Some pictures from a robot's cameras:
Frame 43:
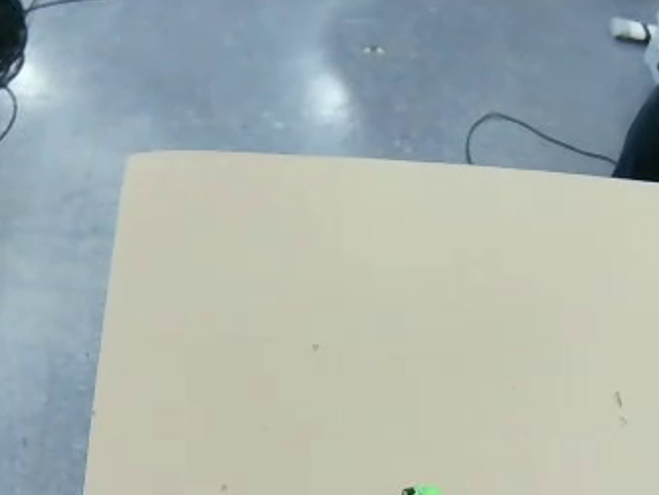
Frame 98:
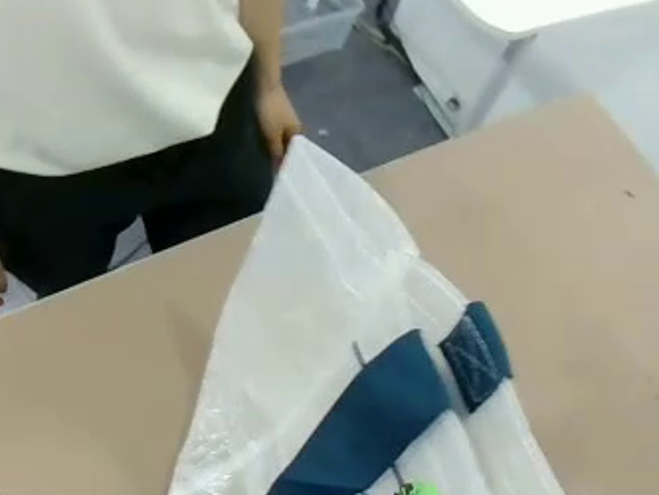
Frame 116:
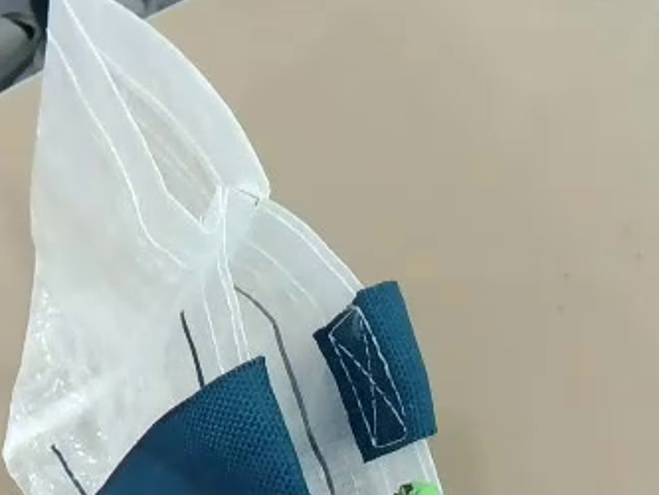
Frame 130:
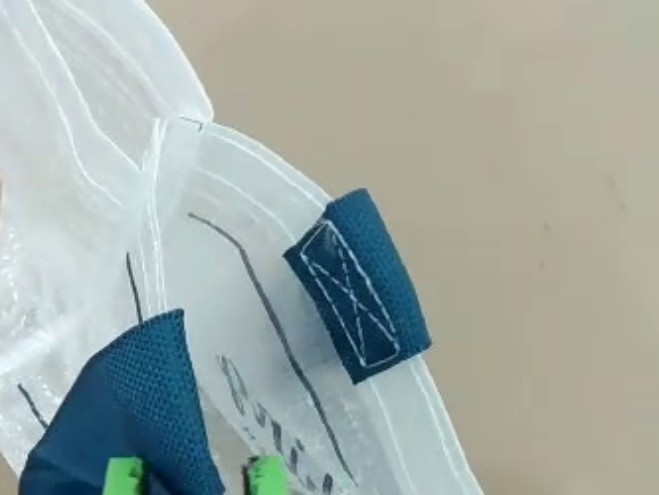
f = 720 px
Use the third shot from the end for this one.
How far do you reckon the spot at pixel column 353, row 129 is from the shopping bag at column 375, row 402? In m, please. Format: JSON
{"answer_m": 1.62}
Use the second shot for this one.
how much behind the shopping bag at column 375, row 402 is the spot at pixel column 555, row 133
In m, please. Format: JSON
{"answer_m": 0.50}
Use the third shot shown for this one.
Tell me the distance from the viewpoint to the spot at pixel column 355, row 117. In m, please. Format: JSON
{"answer_m": 0.49}
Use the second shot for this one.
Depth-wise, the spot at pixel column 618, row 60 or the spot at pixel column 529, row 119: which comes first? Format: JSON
{"answer": "spot at pixel column 529, row 119"}
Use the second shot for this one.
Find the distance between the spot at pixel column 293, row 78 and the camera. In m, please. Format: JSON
{"answer_m": 1.92}
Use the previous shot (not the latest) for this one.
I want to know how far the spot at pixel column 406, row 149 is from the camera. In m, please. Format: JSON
{"answer_m": 0.50}
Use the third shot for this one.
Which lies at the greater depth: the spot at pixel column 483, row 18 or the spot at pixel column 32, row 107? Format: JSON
{"answer": "spot at pixel column 483, row 18"}
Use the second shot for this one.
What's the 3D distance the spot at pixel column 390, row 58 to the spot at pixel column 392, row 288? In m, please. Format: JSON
{"answer_m": 1.85}
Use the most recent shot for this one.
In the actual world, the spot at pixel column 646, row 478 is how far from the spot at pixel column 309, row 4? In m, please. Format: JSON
{"answer_m": 0.44}
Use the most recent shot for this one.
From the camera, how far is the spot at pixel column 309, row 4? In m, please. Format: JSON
{"answer_m": 0.47}
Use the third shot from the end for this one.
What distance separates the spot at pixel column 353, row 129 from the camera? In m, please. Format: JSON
{"answer_m": 1.88}
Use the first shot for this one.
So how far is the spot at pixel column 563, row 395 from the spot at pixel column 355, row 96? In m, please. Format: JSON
{"answer_m": 1.34}
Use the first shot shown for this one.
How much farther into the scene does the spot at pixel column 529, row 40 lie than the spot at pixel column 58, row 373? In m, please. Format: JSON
{"answer_m": 0.59}
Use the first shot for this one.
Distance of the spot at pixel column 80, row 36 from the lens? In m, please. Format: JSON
{"answer_m": 1.72}
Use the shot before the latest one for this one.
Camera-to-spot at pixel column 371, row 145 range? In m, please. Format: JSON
{"answer_m": 0.49}
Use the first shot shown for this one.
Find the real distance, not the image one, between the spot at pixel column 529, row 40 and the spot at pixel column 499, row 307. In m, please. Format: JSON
{"answer_m": 1.61}
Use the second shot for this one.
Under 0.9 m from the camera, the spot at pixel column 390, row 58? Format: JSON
{"answer": false}
